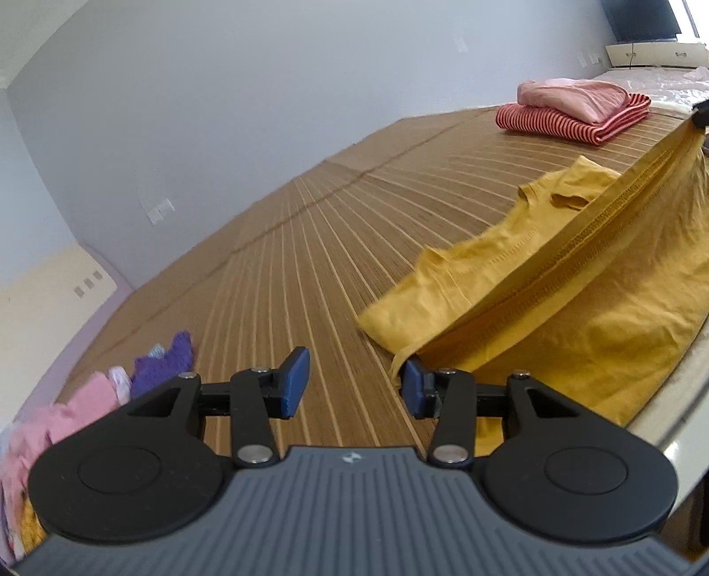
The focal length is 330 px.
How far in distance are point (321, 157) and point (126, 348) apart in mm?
1350

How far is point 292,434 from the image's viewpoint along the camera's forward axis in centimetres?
27.3

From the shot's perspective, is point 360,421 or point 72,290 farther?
point 72,290

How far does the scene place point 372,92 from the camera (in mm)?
1611

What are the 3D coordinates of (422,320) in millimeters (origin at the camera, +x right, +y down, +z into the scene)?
(62, 33, 292)

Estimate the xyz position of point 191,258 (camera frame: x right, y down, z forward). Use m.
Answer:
(-0.721, -0.117, 1.342)

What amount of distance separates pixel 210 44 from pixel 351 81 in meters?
0.814

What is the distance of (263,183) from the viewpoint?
1674mm

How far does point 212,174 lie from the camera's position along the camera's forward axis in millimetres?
1591

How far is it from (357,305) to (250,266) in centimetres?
43.5

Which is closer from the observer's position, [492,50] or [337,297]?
[337,297]

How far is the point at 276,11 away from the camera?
50.66 inches

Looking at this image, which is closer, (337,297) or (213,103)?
(337,297)

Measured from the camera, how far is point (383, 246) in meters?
0.475

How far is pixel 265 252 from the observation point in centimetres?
77.1

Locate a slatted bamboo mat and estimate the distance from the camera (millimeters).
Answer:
(288, 266), 605 millimeters

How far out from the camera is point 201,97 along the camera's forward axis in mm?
1400

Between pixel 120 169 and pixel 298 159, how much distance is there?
3.417 ft
